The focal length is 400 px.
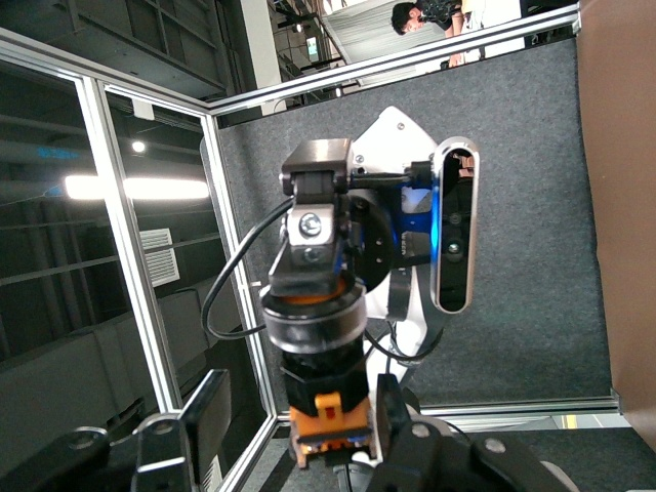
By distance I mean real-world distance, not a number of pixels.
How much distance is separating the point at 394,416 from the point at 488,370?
141.6cm

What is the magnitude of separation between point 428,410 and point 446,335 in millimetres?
272

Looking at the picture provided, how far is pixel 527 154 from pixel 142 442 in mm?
1350

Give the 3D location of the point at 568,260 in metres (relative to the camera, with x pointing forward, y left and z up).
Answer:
(1.249, -0.754, -0.041)

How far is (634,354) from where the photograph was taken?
1055mm

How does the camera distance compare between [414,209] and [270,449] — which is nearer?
[414,209]

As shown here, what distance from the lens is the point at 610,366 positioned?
125.3cm

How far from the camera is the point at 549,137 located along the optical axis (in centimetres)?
120.4

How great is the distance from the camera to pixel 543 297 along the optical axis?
1290 millimetres

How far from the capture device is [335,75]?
1.25 m

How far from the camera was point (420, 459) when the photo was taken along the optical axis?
9.9 cm

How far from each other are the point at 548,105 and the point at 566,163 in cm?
18.5

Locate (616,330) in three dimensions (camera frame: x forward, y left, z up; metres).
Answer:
(1.150, -0.837, -0.242)

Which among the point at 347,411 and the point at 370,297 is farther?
the point at 370,297

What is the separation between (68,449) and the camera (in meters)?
0.10

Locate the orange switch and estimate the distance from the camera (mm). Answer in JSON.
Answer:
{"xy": [333, 415], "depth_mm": 164}

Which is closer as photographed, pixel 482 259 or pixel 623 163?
pixel 623 163

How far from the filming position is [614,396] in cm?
123.1
